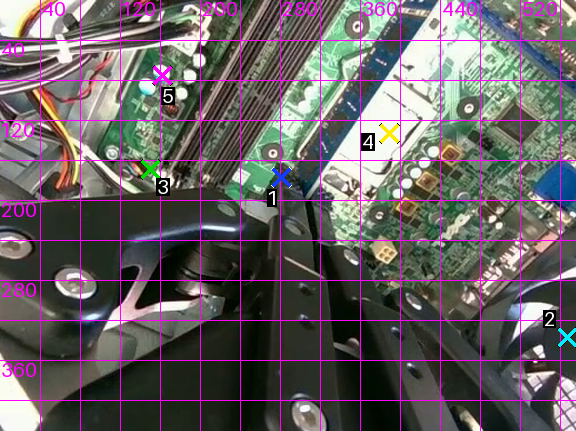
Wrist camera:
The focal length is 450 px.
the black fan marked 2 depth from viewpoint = 20.0 cm.
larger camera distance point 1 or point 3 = Point 3.
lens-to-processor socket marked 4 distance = 23.8 cm.
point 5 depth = 20.9 cm.
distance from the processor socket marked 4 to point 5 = 11.7 cm.
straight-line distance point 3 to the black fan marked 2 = 21.6 cm.
